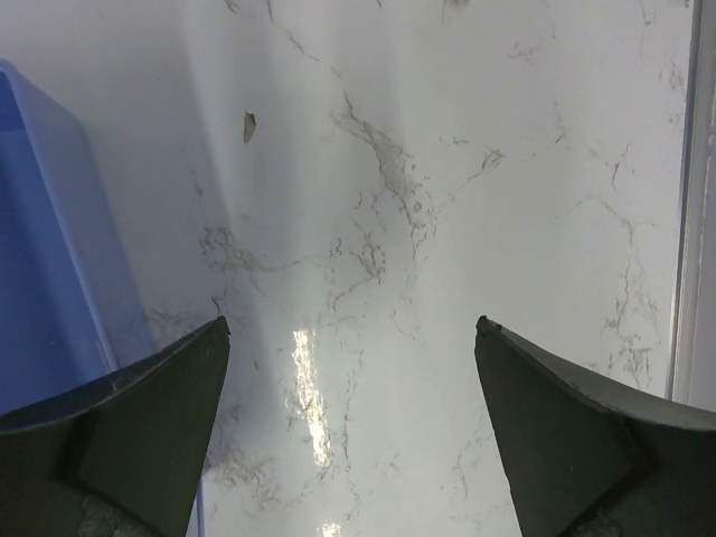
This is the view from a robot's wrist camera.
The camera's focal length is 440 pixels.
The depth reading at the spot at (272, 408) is 0.206 m.
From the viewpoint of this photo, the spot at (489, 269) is 0.218 m away.
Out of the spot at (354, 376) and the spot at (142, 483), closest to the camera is the spot at (142, 483).
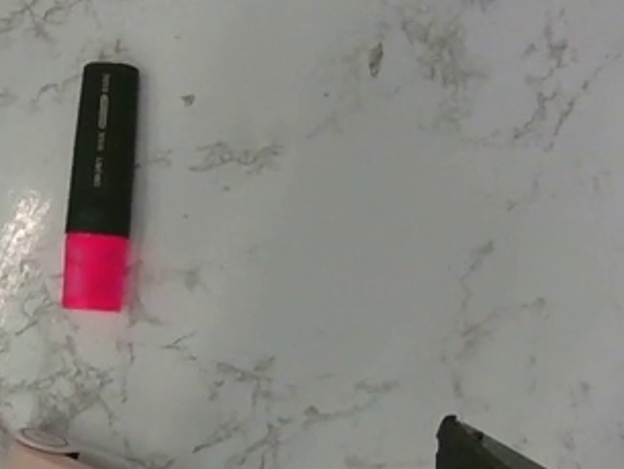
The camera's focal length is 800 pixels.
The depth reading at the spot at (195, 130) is 0.350 m.
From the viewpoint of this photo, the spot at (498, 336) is 0.343 m away.
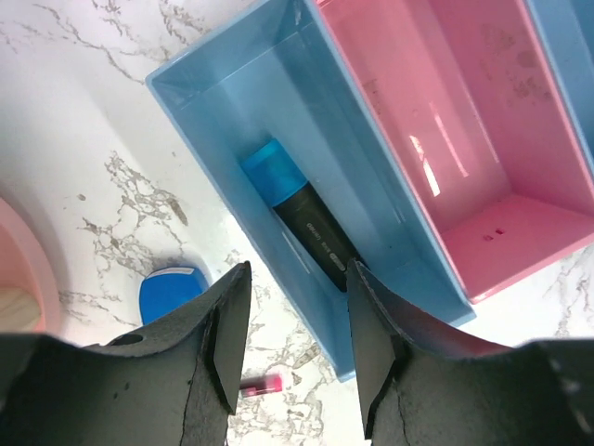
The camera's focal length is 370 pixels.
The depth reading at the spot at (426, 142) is 0.227 m.
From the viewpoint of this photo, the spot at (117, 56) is 0.211 m away.
